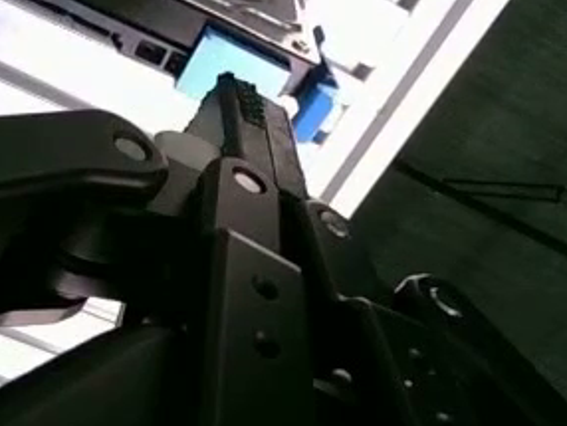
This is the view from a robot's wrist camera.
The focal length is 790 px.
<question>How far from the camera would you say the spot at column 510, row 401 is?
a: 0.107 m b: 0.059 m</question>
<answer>a</answer>
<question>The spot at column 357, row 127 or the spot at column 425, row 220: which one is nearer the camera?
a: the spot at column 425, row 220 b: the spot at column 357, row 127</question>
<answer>b</answer>
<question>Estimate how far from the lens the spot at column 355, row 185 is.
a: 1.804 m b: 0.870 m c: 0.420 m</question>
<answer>c</answer>
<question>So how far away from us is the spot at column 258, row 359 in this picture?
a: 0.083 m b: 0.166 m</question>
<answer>a</answer>
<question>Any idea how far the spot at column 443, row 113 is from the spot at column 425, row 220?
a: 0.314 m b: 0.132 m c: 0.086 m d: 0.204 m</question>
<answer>d</answer>
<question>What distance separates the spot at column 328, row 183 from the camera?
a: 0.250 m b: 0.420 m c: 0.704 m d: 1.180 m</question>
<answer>b</answer>
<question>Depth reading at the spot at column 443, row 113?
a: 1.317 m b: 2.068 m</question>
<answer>a</answer>
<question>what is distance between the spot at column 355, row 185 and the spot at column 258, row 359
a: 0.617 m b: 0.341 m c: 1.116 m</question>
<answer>b</answer>
